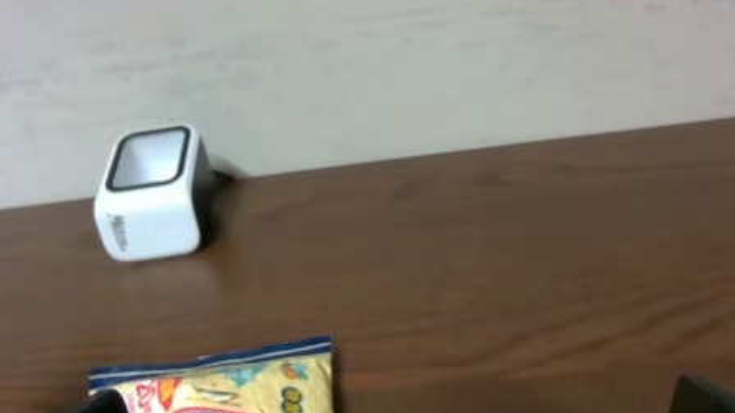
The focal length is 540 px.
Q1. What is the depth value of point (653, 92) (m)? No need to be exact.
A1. around 0.58 meters

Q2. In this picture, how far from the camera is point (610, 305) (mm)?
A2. around 352 millimeters

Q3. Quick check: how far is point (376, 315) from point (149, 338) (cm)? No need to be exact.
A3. around 17 centimeters

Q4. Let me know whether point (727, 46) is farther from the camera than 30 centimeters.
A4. yep

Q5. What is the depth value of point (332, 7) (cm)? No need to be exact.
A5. around 55 centimeters

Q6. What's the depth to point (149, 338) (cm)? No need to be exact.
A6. around 40 centimeters

